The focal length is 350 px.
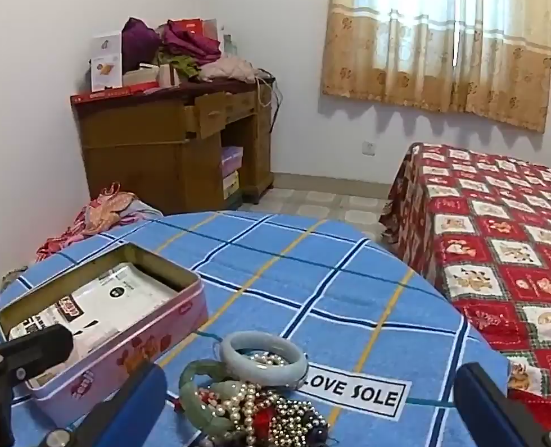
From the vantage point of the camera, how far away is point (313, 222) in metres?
0.525

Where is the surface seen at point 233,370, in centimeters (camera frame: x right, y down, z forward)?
(-3.3, 10.9, 24.0)

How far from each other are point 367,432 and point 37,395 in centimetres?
25.2

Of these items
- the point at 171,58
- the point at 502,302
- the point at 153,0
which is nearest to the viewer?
the point at 502,302

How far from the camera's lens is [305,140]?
7.630ft

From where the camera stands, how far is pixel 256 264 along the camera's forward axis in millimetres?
423

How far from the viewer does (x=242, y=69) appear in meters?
1.633

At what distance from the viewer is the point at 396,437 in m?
0.197

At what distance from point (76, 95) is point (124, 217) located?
0.614m

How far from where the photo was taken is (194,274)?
0.334 meters

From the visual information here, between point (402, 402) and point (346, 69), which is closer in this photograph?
point (402, 402)

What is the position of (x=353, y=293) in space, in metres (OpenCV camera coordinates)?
(0.083, 0.074, 0.355)

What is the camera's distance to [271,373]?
9.44 inches

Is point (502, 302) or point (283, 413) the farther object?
point (502, 302)

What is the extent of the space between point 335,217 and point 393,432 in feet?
6.120

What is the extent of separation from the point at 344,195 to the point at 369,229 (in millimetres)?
528

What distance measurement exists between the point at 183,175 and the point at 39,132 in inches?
26.23

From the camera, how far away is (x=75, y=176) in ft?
4.563

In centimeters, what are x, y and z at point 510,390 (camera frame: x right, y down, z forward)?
(20.4, 14.1, 22.3)

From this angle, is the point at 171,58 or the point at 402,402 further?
the point at 171,58

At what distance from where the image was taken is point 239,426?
20.3 centimetres

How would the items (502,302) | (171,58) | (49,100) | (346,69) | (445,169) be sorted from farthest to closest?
(346,69) → (171,58) → (49,100) → (445,169) → (502,302)

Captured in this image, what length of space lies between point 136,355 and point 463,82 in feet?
7.198
